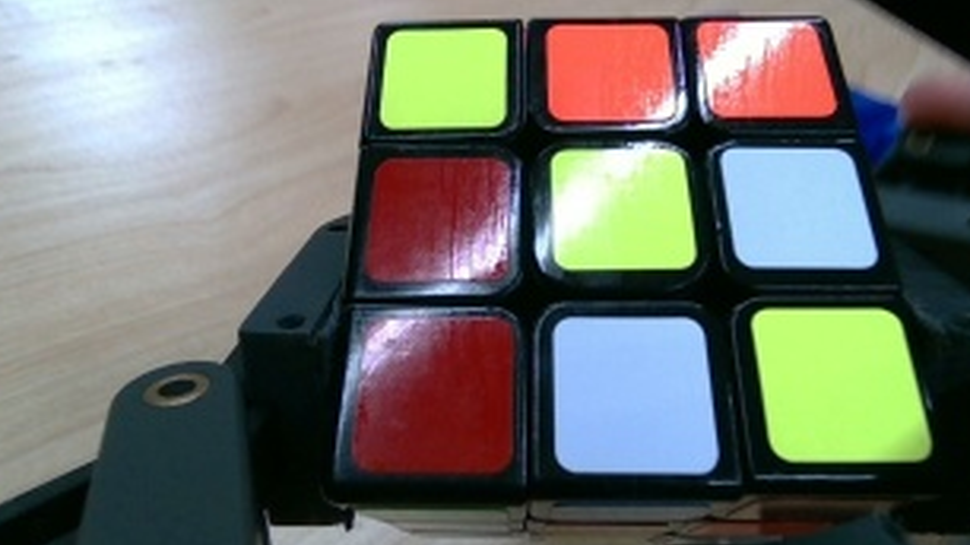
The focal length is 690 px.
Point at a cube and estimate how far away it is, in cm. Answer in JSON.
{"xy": [629, 248], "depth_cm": 7.6}
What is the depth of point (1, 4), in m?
0.266
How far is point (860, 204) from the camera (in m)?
0.078
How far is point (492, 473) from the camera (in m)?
0.066
